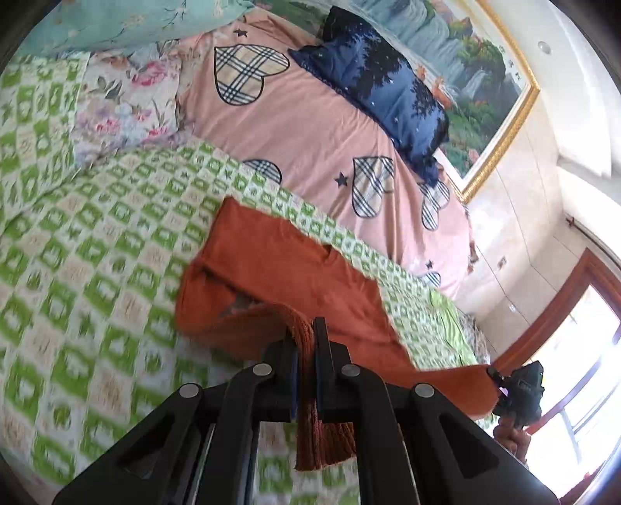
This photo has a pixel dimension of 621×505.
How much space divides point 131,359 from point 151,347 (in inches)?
1.08

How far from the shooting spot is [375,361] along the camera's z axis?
434mm

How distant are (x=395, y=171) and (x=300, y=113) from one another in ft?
1.139

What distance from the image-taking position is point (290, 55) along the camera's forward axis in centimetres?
46.7

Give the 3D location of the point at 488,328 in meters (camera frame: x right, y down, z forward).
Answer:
(1.664, 0.609, 1.642)

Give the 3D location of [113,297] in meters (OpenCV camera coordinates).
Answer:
(-0.205, 0.039, 0.194)

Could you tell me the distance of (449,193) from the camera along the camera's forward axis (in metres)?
0.823

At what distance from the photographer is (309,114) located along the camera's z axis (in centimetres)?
53.8

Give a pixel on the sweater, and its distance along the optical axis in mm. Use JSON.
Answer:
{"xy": [295, 268], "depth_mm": 471}

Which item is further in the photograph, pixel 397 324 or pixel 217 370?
pixel 397 324

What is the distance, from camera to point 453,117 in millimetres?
759

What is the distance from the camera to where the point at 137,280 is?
0.765 feet

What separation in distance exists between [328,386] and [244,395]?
0.027 metres

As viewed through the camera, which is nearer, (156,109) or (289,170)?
(156,109)

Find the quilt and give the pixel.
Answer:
(97,249)

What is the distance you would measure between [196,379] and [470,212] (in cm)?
135.7

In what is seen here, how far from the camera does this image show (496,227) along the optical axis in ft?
3.731

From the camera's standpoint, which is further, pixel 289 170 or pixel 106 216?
pixel 289 170

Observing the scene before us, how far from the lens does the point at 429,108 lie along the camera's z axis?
61.3cm
